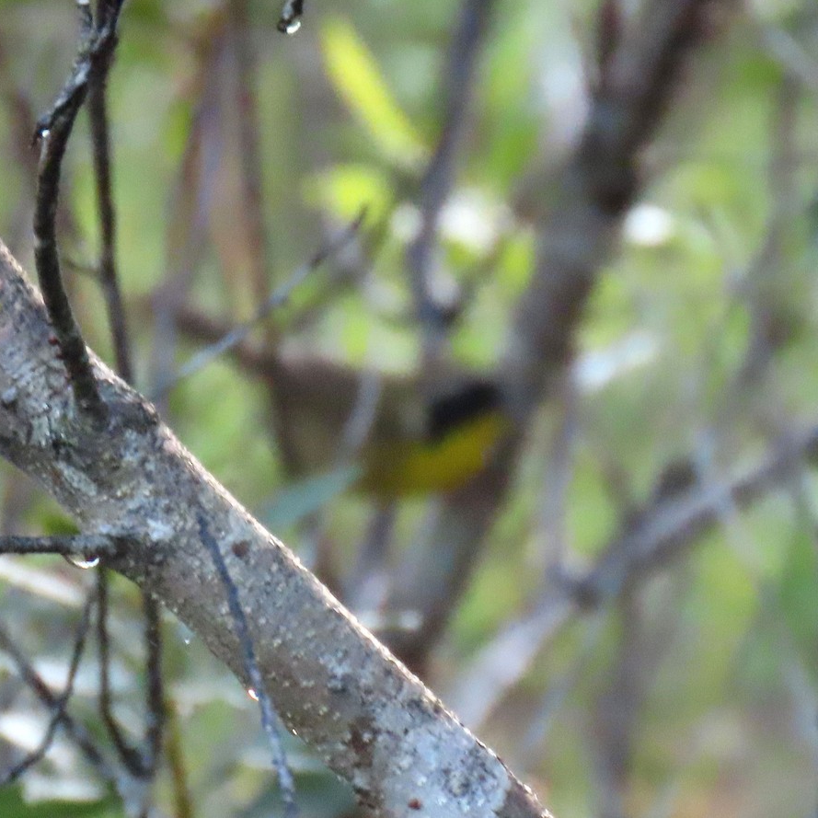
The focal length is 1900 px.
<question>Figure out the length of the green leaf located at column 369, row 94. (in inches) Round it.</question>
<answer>2 in.</answer>
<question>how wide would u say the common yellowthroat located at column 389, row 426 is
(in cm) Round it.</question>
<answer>I'd estimate 4 cm.</answer>
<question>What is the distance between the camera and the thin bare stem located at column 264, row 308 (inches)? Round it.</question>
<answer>It's 17 in away.</answer>
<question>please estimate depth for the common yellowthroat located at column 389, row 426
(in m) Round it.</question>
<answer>Roughly 0.74 m from the viewpoint.</answer>
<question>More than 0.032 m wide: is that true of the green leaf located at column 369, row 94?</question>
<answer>no</answer>
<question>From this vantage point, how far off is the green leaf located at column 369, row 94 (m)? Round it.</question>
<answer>Close to 0.64 m.</answer>
